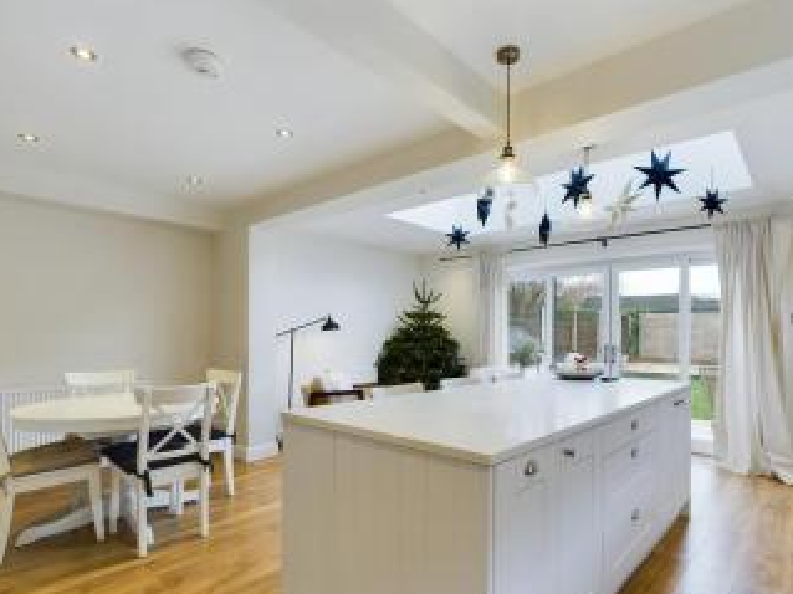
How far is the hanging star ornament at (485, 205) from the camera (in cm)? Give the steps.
Edges: (489, 189), (482, 227)
Physical span ~ 25.9 cm
Span in the image = sqrt((489 - 482)**2 + (227 - 189)**2) = 39 px
Focal length ~ 470 px
Depth = focal length * physical span / span in the image = 470 * 25.9 / 39 = 312.1 cm
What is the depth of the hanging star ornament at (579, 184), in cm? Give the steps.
Edges: (575, 167), (575, 207)
Physical span ~ 23.8 cm
Span in the image = 207 - 167 = 40 px
Depth = focal length * physical span / span in the image = 470 * 23.8 / 40 = 279.6 cm
